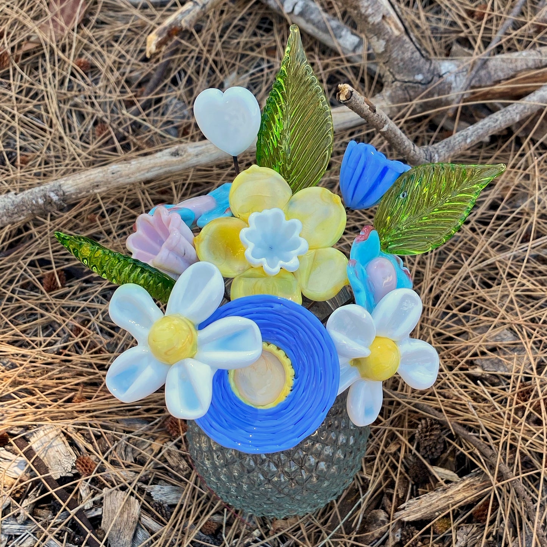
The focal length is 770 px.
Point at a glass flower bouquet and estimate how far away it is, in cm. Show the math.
Pixel: (272, 291)
Edges: (229, 501), (295, 29)
Span in the image = sqrt((295 - 229)^2 + (501 - 29)^2) = 477 px
Actual span: about 25.0 cm
Depth = focal length * actual span / span in the image = 770 * 25.0 / 477 = 40.4 cm
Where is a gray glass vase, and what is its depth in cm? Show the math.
Pixel: (291, 466)
Edges: (227, 502), (347, 415)
Span in the image = sqrt((347 - 227)^2 + (502 - 415)^2) = 148 px
Actual span: about 8.5 cm
Depth = focal length * actual span / span in the image = 770 * 8.5 / 148 = 44.2 cm
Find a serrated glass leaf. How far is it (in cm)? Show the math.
Pixel: (296, 121)
Edges: (294, 24), (296, 190)
Span in the image = sqrt((296 - 294)^2 + (190 - 24)^2) = 166 px
Actual span: about 9.0 cm
Depth = focal length * actual span / span in the image = 770 * 9.0 / 166 = 41.7 cm
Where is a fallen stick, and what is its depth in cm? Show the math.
Pixel: (444, 498)
Edges: (393, 518), (489, 479)
Span in the image = sqrt((489 - 393)^2 + (518 - 479)^2) = 104 px
Actual span: about 6.7 cm
Depth = focal length * actual span / span in the image = 770 * 6.7 / 104 = 49.6 cm
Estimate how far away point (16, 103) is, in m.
0.643
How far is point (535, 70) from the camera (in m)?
0.626
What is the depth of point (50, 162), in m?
0.630
